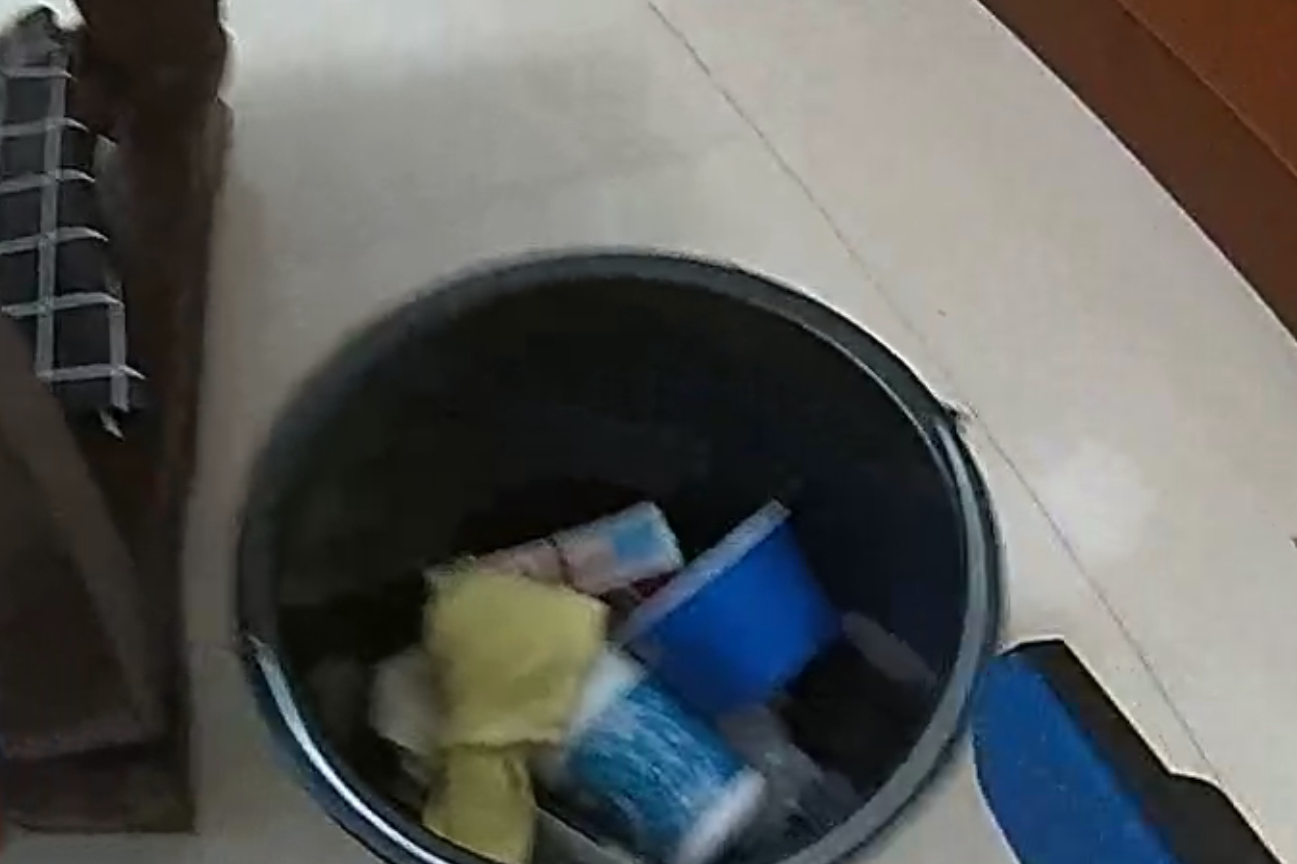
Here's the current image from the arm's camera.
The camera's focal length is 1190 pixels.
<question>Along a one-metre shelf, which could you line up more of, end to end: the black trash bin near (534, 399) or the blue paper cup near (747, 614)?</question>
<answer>The blue paper cup</answer>
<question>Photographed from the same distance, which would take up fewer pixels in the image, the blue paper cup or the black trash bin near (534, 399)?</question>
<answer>The blue paper cup</answer>
